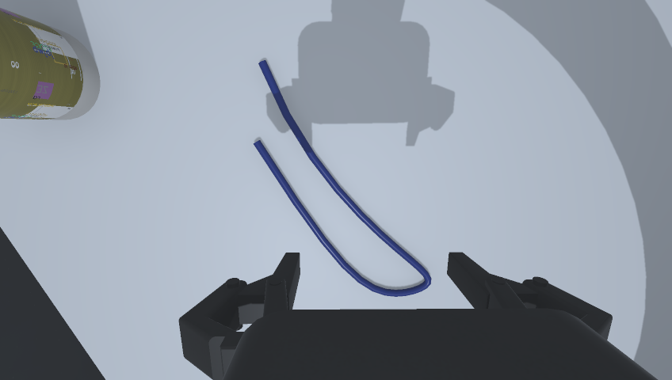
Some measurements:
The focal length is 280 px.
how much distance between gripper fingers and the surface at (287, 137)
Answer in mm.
Looks like 128 mm.
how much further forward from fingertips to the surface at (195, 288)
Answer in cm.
Around 9.9 cm forward.
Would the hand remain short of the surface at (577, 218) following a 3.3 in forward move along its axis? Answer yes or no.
yes
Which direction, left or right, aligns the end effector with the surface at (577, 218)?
I'm going with right.
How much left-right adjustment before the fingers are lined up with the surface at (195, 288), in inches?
I'd say 5.5 in left.
